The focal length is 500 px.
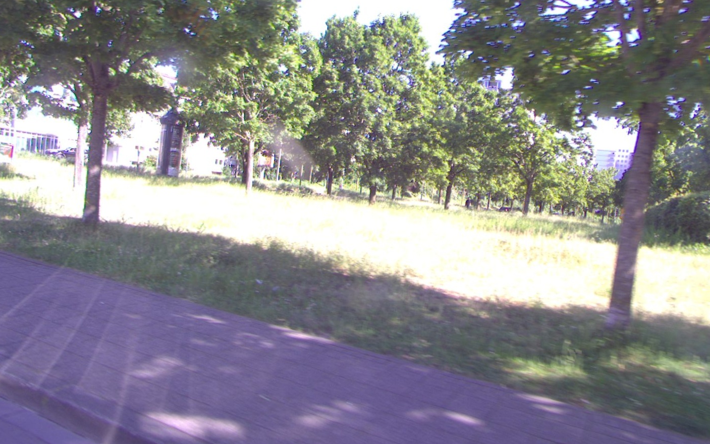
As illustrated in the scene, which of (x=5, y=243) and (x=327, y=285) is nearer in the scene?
(x=327, y=285)

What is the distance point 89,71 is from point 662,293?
11255 mm

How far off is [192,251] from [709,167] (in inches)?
1105

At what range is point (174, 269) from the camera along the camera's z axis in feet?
21.1

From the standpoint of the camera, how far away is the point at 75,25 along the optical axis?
765cm

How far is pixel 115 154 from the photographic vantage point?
82.8 m

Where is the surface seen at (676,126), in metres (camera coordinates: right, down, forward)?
(3.71, -1.07, 5.43)

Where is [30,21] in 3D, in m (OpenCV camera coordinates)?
(-5.80, -3.48, 9.47)

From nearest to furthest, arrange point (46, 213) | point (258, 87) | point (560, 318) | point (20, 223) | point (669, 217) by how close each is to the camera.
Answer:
point (560, 318), point (20, 223), point (46, 213), point (669, 217), point (258, 87)

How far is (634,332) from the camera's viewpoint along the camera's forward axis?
508 cm

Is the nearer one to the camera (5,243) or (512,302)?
(512,302)

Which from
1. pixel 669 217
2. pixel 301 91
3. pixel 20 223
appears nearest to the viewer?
pixel 20 223

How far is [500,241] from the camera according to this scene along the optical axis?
13.8 metres

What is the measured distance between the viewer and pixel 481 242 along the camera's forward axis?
42.9 feet

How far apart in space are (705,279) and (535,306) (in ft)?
20.3

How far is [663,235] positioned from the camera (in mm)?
18520

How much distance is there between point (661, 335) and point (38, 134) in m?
82.0

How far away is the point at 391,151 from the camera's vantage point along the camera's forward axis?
30112mm

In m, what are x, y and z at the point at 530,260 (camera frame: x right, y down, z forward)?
(4.31, 0.91, 11.90)

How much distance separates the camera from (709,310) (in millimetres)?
7869

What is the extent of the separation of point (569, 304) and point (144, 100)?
760cm

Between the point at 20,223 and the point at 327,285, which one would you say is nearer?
the point at 327,285

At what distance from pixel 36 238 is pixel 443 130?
26293 mm
